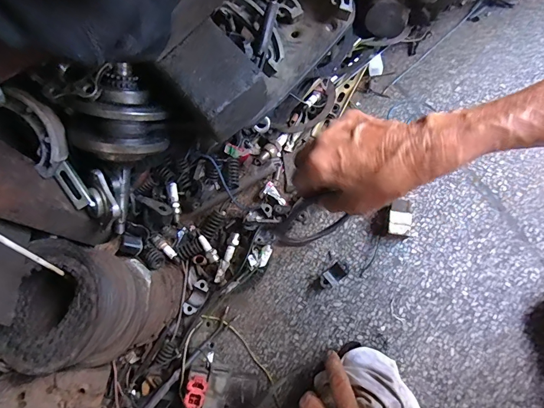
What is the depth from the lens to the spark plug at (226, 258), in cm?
45.8
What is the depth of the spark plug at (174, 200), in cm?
46.8
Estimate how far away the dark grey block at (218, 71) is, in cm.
37.1
